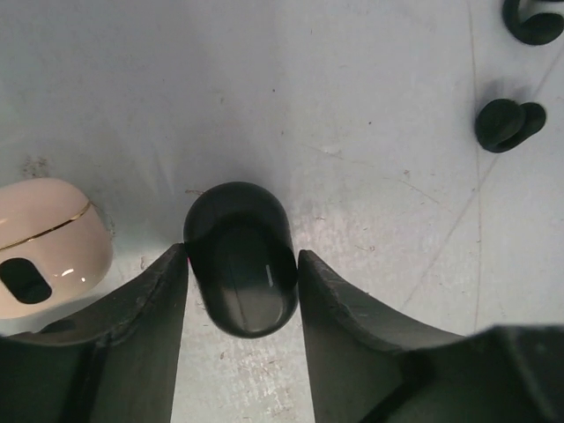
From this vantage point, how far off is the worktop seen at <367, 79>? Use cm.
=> That's 14.5cm.
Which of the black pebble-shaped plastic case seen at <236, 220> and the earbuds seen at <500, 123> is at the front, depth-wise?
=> The closer one is the black pebble-shaped plastic case.
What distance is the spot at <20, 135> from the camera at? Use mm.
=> The depth is 121mm.
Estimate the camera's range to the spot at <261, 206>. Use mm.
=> 132mm from the camera.
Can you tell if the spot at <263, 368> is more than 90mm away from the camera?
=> yep
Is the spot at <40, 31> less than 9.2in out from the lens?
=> yep
